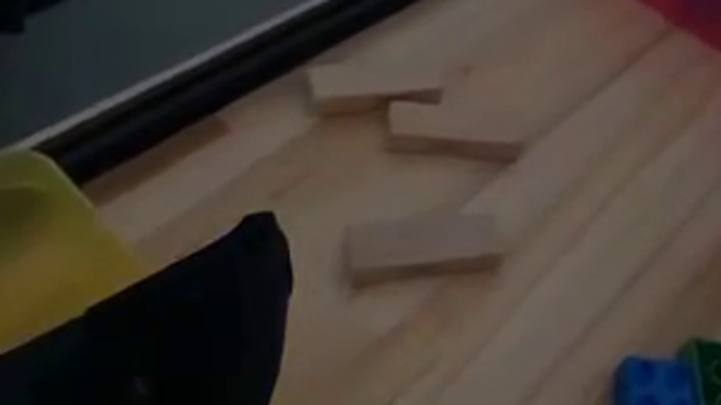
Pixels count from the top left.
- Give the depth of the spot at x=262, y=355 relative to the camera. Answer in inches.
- 3.9 inches
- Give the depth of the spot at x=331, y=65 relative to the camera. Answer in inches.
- 18.4 inches
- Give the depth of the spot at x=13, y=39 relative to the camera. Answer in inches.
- 63.0 inches
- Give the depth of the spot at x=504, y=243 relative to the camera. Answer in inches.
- 16.0 inches
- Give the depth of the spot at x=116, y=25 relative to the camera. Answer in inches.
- 65.3 inches
